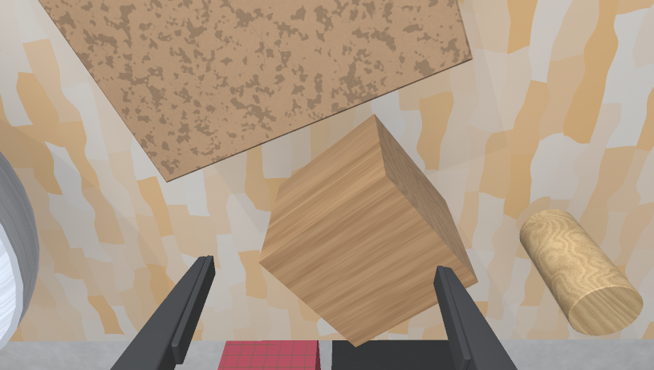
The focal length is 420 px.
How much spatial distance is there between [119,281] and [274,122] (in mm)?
158

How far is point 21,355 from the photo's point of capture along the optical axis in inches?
59.97

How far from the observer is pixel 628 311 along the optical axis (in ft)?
0.542

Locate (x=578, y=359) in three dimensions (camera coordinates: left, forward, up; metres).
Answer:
(-0.868, 1.429, -0.602)

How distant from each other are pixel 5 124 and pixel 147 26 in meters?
0.114

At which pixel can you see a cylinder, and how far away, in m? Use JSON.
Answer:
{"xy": [579, 274], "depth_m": 0.169}

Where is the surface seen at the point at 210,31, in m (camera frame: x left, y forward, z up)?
(0.037, 0.133, 0.049)

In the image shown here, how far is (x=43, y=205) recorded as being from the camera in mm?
217

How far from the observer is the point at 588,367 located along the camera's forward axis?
4.742ft

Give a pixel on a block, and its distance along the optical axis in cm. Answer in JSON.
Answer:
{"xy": [363, 235], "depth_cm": 14.7}

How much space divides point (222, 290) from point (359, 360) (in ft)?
3.378

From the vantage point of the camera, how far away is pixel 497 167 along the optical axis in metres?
0.197

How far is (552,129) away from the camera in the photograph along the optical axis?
7.34 inches

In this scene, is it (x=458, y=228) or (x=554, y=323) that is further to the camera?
(x=554, y=323)

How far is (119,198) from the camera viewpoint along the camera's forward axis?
0.213m

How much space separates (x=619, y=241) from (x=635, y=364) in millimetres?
1632

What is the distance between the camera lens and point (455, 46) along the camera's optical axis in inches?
5.20

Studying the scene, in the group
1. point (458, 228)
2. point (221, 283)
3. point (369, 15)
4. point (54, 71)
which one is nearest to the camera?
point (369, 15)

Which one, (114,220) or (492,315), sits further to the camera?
(492,315)
